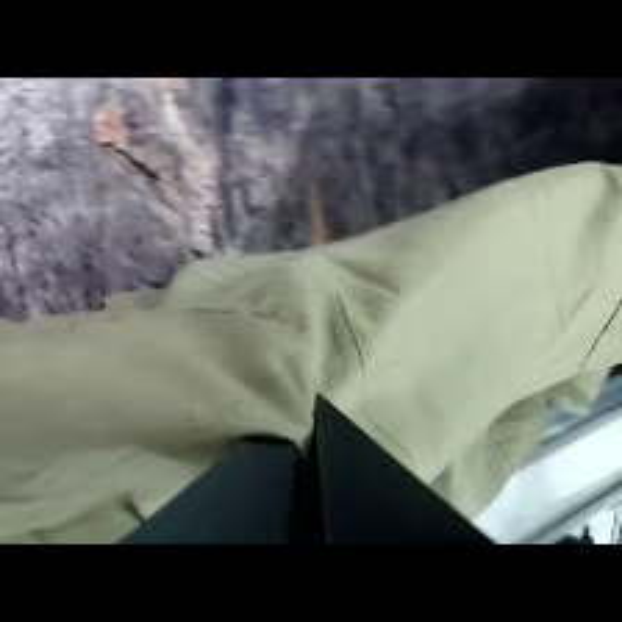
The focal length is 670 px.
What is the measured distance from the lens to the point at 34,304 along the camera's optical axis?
1.037ft

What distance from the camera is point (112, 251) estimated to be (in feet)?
1.09

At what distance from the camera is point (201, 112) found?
0.35 m

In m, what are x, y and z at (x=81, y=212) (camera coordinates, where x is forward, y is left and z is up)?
(0.327, 0.102, 0.053)

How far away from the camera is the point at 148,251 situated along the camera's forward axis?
34.1 centimetres

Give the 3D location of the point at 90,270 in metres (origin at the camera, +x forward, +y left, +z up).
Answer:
(0.329, 0.099, 0.025)

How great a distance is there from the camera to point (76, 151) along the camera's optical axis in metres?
0.33

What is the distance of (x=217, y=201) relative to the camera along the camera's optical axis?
0.36 meters

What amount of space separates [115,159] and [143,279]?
61 mm

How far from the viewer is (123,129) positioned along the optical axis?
33.4 centimetres

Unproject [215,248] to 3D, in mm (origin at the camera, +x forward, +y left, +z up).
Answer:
(357, 40, 39)

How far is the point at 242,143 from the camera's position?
0.36 metres

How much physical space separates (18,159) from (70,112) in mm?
35

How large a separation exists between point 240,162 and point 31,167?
0.11 metres

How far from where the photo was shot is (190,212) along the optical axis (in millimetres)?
350

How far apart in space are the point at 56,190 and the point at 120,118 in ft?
0.16
